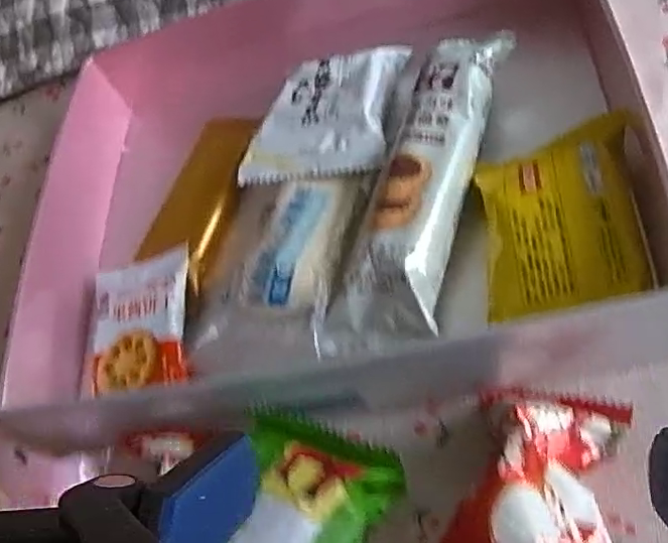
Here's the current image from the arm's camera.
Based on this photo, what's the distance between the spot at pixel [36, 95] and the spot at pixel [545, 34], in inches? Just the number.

12

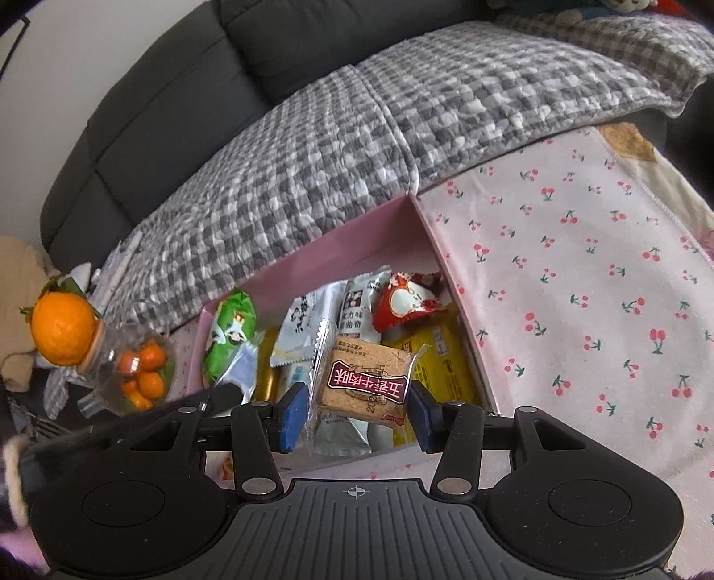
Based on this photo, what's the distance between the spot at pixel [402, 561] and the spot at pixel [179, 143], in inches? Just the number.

37

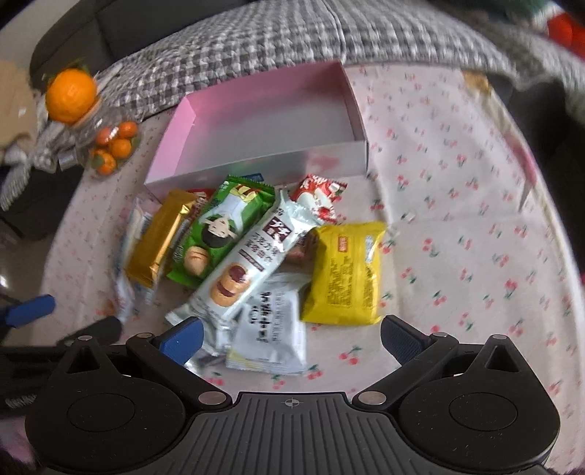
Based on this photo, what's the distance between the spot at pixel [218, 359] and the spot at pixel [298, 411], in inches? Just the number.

7

